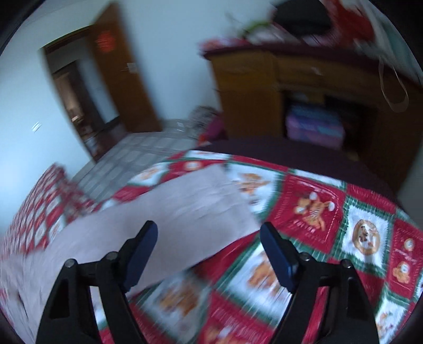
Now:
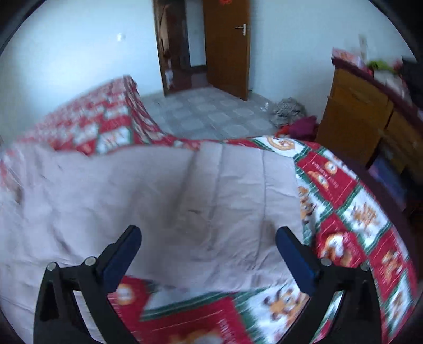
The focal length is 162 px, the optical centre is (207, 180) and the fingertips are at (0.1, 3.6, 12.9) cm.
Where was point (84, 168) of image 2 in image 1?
[45, 256]
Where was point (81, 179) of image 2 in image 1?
[45, 264]
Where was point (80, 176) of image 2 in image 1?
[44, 263]
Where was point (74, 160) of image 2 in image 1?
[37, 255]
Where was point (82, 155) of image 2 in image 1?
[41, 249]
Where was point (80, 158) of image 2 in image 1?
[40, 252]
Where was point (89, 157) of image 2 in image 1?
[44, 249]
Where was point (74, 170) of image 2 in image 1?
[40, 261]
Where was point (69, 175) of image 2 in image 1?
[38, 266]
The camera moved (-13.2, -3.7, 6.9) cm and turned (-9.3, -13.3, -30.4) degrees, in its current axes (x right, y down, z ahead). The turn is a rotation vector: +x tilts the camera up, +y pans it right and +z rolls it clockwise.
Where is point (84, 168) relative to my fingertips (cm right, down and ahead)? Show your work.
In image 1: (45, 256)
Lens distortion: too large to triangulate
Estimated depth ≈ 18.2 cm
Right of the camera ≈ -17.4 cm
Down from the camera ≈ -1.7 cm
Offset = (right, down, depth) − fingertips = (-17.4, -1.7, 18.2) − (0.1, 3.6, 12.9) = (-17.5, -5.3, 5.3) cm
Between the fingers? no
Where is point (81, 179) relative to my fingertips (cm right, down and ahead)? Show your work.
In image 1: (45, 264)
Lens distortion: too large to triangulate
Estimated depth ≈ 16.7 cm
Right of the camera ≈ -16.7 cm
Down from the camera ≈ -0.2 cm
Offset = (right, down, depth) − fingertips = (-16.7, -0.2, 16.7) − (0.1, 3.6, 12.9) = (-16.8, -3.8, 3.8) cm
Between the fingers? no
